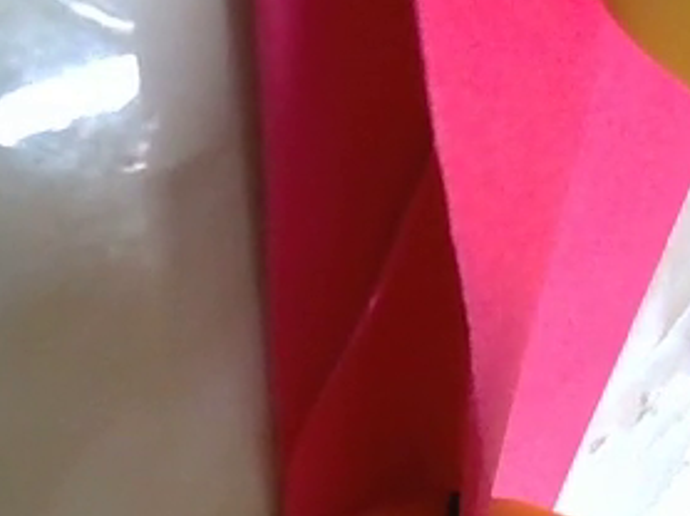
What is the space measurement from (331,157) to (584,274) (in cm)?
4.7

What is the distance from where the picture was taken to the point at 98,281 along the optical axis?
0.190ft

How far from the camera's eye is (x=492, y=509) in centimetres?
8.6

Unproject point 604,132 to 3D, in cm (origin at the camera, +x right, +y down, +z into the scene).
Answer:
(2.5, -1.2, 9.1)

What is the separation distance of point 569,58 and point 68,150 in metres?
0.039

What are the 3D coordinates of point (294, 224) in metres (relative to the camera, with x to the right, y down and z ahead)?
(-0.003, -0.002, 0.066)

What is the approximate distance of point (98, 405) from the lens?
0.204 feet

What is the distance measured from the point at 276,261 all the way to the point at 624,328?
66 millimetres

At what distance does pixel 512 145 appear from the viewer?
7.2cm

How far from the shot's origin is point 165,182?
0.191ft

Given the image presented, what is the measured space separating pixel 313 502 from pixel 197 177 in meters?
0.034

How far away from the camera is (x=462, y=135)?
0.067 metres

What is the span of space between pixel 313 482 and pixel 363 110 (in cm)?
3.3

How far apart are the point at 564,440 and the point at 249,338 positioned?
6.4 cm

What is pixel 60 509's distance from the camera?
6.4cm

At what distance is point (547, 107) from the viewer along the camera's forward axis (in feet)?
0.242

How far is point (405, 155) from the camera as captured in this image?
2.66 inches

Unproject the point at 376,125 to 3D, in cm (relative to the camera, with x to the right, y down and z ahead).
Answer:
(0.2, -0.9, 6.5)
